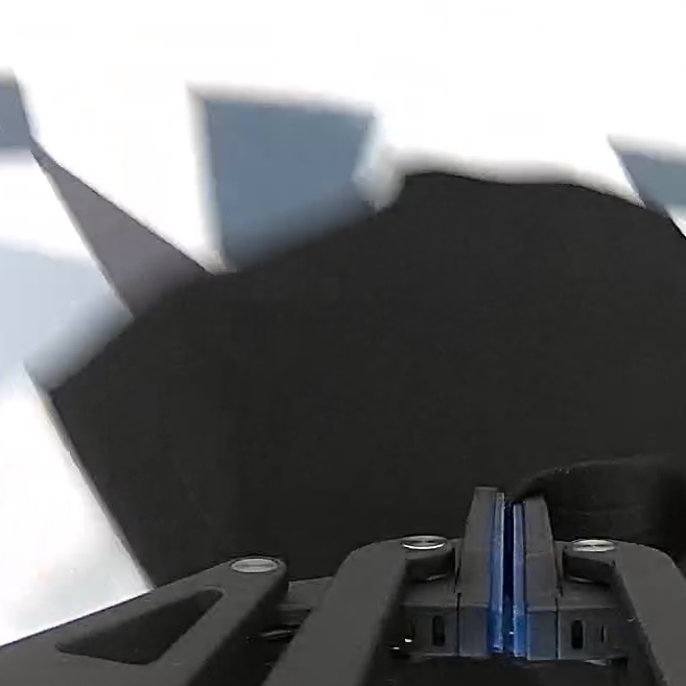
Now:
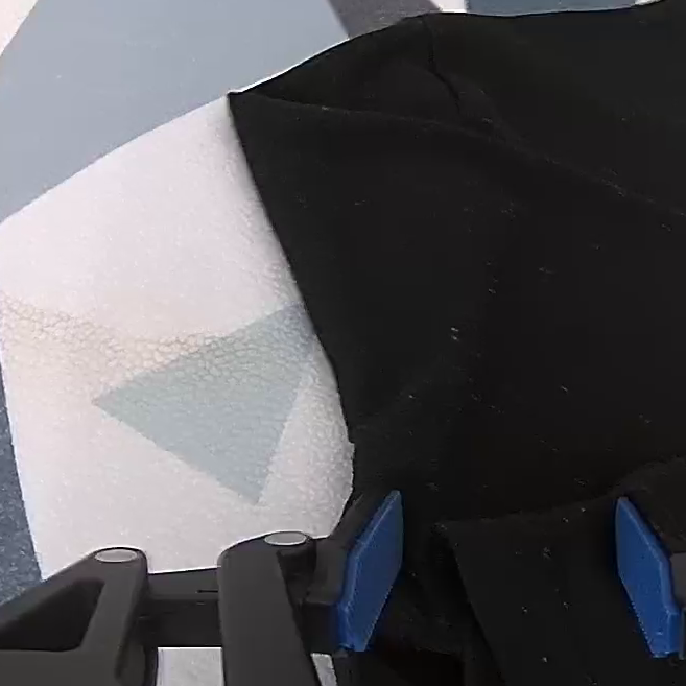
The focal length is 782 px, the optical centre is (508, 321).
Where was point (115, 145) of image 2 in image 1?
out of view
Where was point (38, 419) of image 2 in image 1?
out of view
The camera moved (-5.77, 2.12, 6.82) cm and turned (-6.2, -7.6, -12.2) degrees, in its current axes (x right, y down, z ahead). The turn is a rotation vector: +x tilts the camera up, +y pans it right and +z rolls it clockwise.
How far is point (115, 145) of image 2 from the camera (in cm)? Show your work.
Match in image 1: out of view, so can't triangulate
Depth by eye ≈ 18.2 cm
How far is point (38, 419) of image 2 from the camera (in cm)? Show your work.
Match in image 1: out of view, so can't triangulate
Depth by eye ≈ 14.8 cm
